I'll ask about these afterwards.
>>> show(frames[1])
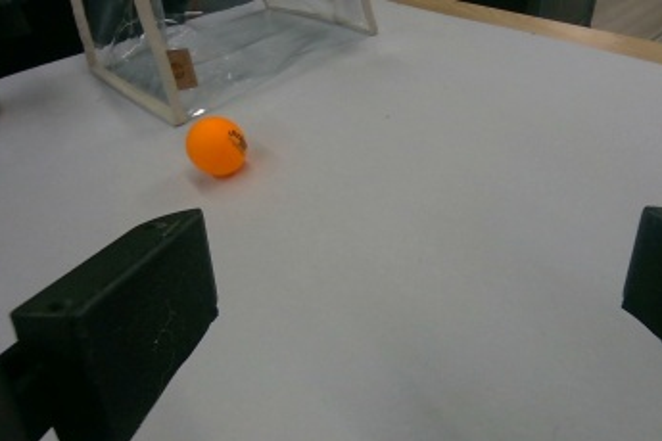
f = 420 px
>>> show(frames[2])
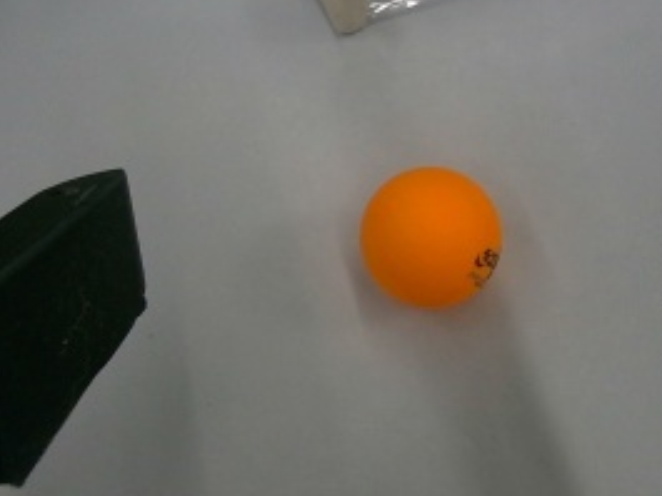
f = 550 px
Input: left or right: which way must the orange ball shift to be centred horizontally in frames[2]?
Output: left
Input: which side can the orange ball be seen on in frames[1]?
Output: left
